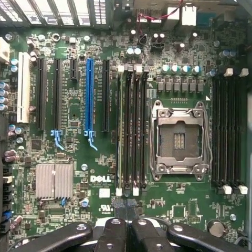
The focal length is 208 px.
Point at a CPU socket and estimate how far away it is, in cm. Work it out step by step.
Pixel: (177, 138)
Opposite edges: (179, 109), (179, 174)
Span in the image = 174 − 109 = 65 px
True span ≈ 8.4 cm
Depth = focal length × true span ÷ span in the image = 208 × 8.4 ÷ 65 = 26.9 cm
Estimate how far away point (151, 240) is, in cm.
8.0
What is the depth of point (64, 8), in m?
0.228
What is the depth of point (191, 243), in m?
0.082
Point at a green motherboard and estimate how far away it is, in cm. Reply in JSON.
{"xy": [162, 196], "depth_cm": 27.0}
